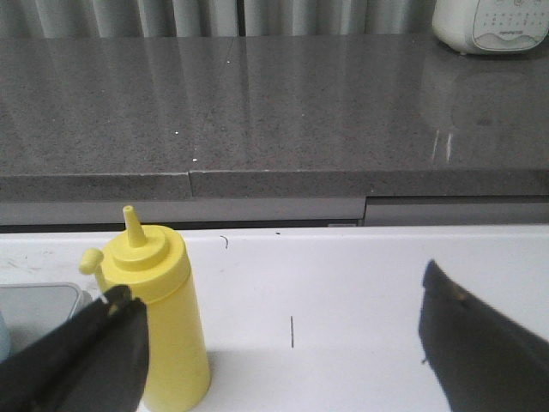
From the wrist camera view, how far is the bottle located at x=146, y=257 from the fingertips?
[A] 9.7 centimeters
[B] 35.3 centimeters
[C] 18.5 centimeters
[C]
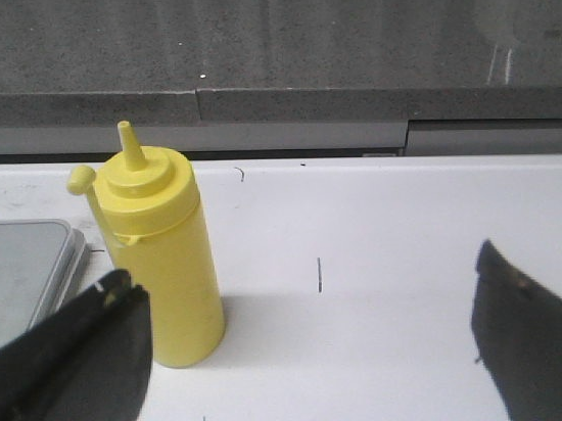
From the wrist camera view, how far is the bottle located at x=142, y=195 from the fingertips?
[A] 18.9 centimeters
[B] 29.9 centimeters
[A]
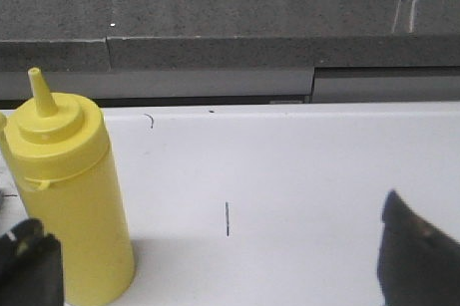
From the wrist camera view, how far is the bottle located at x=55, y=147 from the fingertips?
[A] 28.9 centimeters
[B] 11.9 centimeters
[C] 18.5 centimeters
[C]
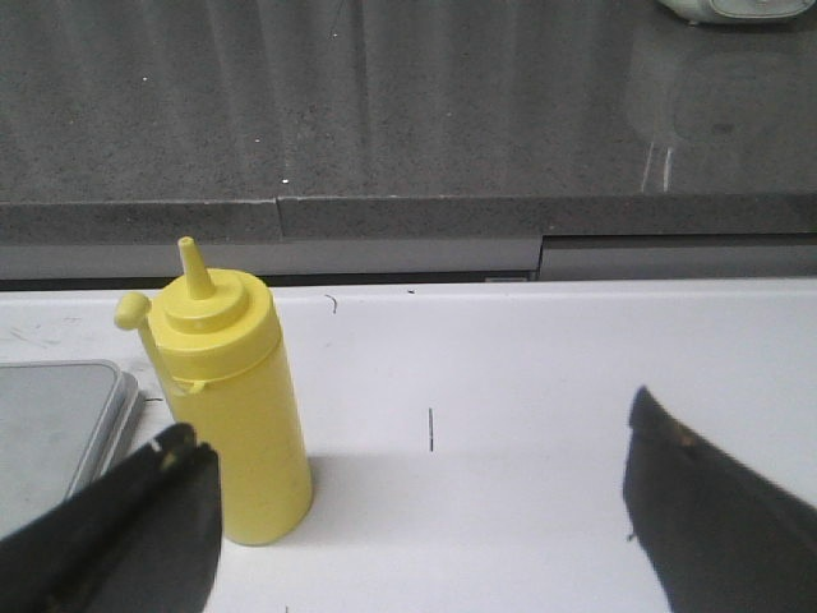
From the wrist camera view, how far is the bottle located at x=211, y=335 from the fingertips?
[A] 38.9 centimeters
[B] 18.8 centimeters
[B]
